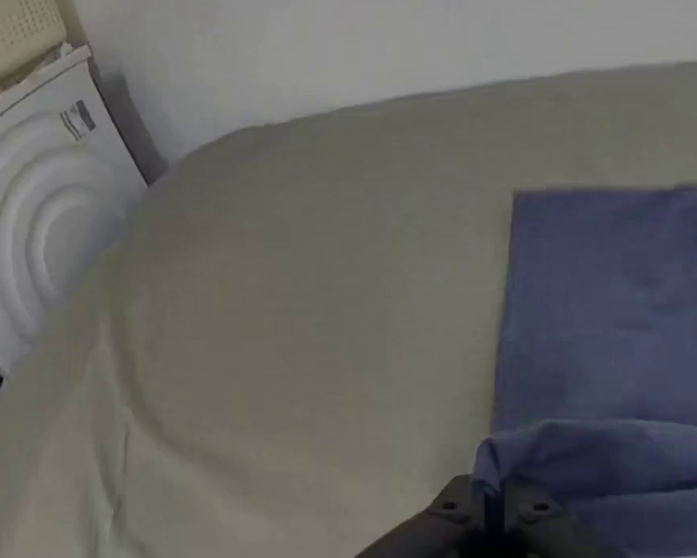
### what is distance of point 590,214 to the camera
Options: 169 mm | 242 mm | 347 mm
347 mm

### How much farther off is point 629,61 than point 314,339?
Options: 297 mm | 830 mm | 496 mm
297 mm

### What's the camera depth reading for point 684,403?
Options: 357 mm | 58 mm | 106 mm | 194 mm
194 mm

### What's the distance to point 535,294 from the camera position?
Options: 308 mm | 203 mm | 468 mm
308 mm

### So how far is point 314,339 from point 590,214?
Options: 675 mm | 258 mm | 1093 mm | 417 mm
258 mm

